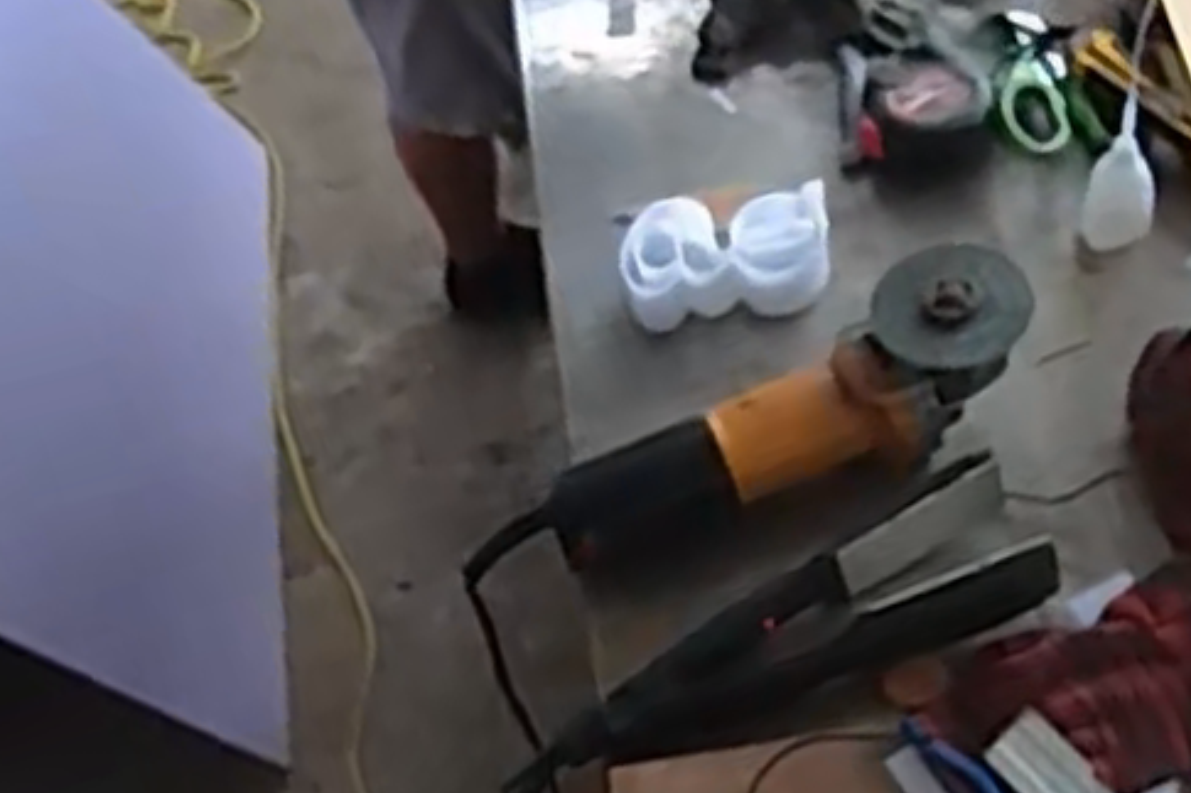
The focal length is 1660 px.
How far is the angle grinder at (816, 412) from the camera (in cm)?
91.9
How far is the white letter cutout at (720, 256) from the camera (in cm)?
102.1
